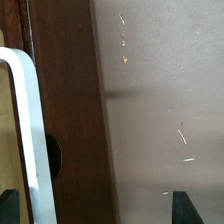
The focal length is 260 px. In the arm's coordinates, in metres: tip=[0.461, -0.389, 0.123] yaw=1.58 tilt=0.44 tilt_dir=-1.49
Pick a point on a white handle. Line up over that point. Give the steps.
White handle: at (33, 136)
Spot straight below the gripper: (154, 142)
Gap right in the image: about -0.027 m
Gap up in the image: about 0.042 m
Image right, in the arm's axes = (cos(yaw), sin(yaw)) = (cos(1.58), sin(1.58)) = (-0.009, 1.000)
Image up, in the arm's axes = (-sin(yaw), cos(yaw)) = (-1.000, -0.009)
Move = gap right * image right + gap up * image up = -0.027 * (-0.009, 1.000) + 0.042 * (-1.000, -0.009) = (-0.042, -0.027) m
Goal = tip + move = (0.461, -0.389) + (-0.042, -0.027) = (0.419, -0.416) m
Distance to move = sqrt((-0.042)^2 + (-0.027)^2) = 0.050 m
Already lined up (within 0.02 m)? 0.050 >= 0.02, so no
